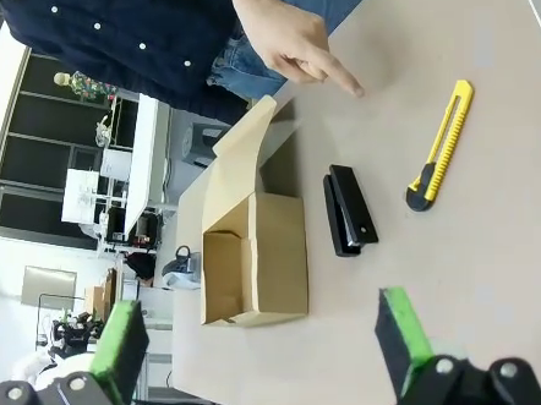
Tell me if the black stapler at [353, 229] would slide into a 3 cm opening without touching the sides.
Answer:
No.
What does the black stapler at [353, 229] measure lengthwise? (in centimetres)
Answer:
11.7 cm.
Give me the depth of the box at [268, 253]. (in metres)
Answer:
0.633 m.
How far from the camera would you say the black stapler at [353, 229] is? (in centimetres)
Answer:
51.6 cm.
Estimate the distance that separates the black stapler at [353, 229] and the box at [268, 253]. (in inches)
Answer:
6.2 in.
